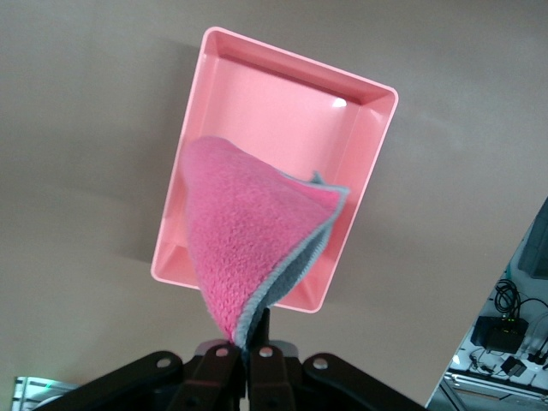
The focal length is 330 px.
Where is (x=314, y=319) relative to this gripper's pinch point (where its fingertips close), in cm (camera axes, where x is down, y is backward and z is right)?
(14.4, -43.4, 8.0)

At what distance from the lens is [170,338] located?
582 millimetres

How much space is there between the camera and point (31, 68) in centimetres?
44.4

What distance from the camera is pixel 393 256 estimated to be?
22.77 inches

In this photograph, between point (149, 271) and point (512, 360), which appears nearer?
point (149, 271)

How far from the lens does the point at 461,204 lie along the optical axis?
22.24 inches

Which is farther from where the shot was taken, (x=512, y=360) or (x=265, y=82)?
(x=512, y=360)

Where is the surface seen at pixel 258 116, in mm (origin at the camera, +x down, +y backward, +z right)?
(-134, -487, -26)

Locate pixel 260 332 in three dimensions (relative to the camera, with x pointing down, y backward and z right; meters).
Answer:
(0.051, -0.134, -0.006)

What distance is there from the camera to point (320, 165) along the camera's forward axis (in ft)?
1.70

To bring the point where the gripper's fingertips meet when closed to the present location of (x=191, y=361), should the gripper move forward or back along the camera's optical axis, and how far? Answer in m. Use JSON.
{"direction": "back", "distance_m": 0.043}

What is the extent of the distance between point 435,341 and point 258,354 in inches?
25.54

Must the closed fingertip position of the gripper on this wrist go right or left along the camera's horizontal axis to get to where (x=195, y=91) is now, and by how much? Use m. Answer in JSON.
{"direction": "left", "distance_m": 0.082}

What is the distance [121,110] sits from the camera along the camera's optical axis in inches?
18.48

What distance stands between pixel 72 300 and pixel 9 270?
10.3 cm

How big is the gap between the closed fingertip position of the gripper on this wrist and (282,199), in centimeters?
6.5

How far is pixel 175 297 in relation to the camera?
0.56m

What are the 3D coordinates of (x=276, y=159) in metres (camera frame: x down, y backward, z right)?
(-0.072, -0.508, 0.000)

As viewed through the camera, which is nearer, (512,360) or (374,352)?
(374,352)

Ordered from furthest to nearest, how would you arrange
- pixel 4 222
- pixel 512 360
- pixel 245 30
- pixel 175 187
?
pixel 512 360
pixel 4 222
pixel 245 30
pixel 175 187

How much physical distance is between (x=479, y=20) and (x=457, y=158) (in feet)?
0.67

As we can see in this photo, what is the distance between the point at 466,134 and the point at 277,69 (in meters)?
0.32

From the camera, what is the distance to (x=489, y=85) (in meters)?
0.51

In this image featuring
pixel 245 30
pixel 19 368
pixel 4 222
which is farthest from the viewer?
pixel 19 368

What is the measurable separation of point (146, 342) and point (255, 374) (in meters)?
0.56

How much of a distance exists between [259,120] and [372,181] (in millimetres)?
207

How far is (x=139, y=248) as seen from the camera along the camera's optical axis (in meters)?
0.53
